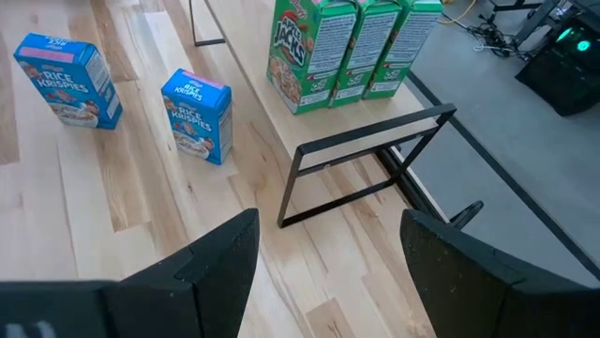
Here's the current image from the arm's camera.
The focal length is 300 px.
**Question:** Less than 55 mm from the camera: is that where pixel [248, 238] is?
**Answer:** No

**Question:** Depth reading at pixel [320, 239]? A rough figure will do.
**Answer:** 418 mm

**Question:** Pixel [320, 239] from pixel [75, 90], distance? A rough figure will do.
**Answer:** 373 mm

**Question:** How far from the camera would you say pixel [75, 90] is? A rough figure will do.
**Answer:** 385 mm

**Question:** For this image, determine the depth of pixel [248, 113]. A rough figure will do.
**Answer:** 516 mm

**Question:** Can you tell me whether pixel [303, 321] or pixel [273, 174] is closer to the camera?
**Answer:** Pixel [303, 321]

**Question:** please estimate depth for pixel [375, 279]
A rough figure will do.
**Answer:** 402 mm

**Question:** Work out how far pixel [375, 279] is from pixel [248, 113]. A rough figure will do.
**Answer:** 327 mm

